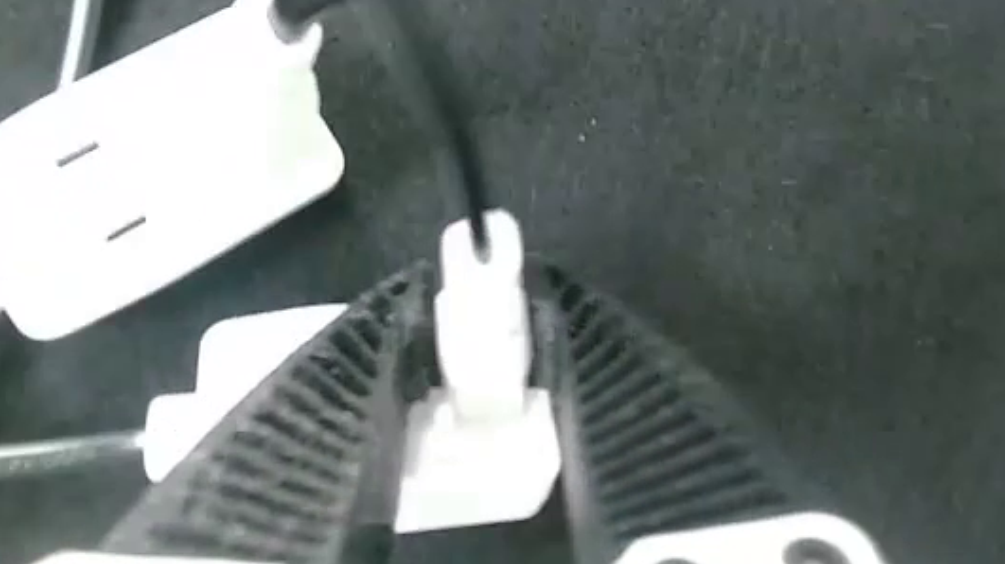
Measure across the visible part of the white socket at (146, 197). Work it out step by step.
Physical span ≈ 3.0 cm
Edges: (81, 80), (188, 272)
Span in the image = √((188 - 81)² + (272 - 80)²) = 220 px
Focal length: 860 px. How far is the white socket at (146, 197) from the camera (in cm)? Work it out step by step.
Distance from the camera = focal length · physical span / span in the image = 860 · 3.0 / 220 = 11.7 cm
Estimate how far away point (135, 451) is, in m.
0.13
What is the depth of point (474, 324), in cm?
11.4
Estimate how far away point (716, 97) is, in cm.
15.5
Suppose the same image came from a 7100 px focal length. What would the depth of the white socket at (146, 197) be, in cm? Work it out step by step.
Distance from the camera = focal length · physical span / span in the image = 7100 · 3.0 / 220 = 96.8 cm
